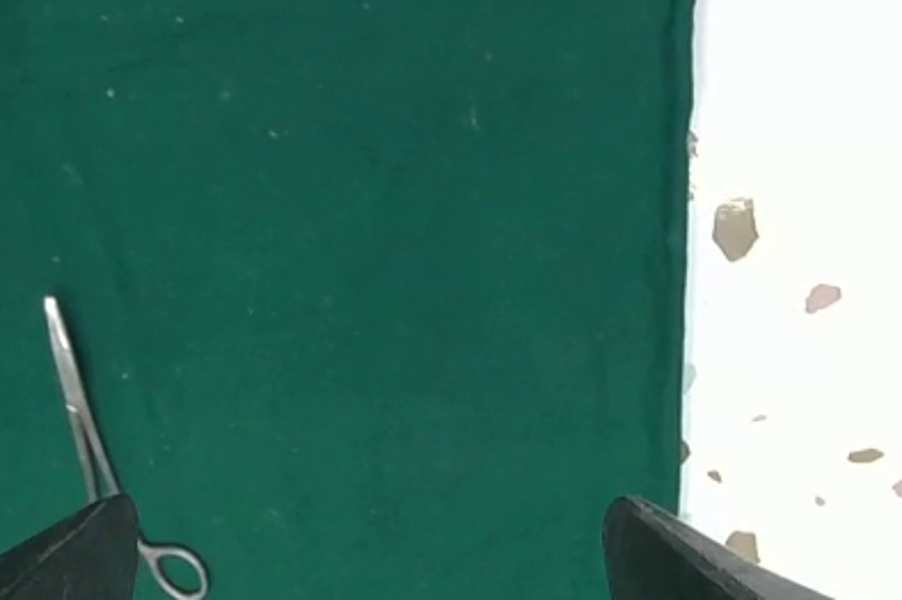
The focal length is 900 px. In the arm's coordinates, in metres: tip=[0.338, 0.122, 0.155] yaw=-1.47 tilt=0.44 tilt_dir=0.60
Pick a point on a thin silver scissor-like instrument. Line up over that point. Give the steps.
Thin silver scissor-like instrument: at (159, 555)
Spot straight below the gripper: (476, 248)
Gap right in the image: about -0.121 m
Gap up in the image: about -0.139 m
Image right, in the arm's axes = (cos(yaw), sin(yaw)) = (cos(-1.47), sin(-1.47)) = (0.101, -0.995)
Image up, in the arm's axes = (-sin(yaw), cos(yaw)) = (0.995, 0.101)
Move = gap right * image right + gap up * image up = -0.121 * (0.101, -0.995) + (-0.139) * (0.995, 0.101) = (-0.151, 0.106) m
Goal = tip + move = (0.338, 0.122) + (-0.151, 0.106) = (0.187, 0.228) m
Distance to move = sqrt((-0.151)^2 + 0.106^2) = 0.184 m
Lined up already (within 0.02 m)? 0.184 >= 0.02, so no
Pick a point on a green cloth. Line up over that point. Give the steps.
Green cloth: at (321, 120)
Spot straight below the gripper: (476, 248)
Gap right in the image: about -0.046 m
Gap up in the image: about 0.036 m
Image right, in the arm's axes = (cos(yaw), sin(yaw)) = (cos(-1.47), sin(-1.47)) = (0.101, -0.995)
Image up, in the arm's axes = (-sin(yaw), cos(yaw)) = (0.995, 0.101)
Move = gap right * image right + gap up * image up = -0.046 * (0.101, -0.995) + 0.036 * (0.995, 0.101) = (0.031, 0.049) m
Goal = tip + move = (0.338, 0.122) + (0.031, 0.049) = (0.369, 0.171) m
Distance to move = sqrt(0.031^2 + 0.049^2) = 0.058 m
Lined up already (within 0.02 m)? 0.058 >= 0.02, so no
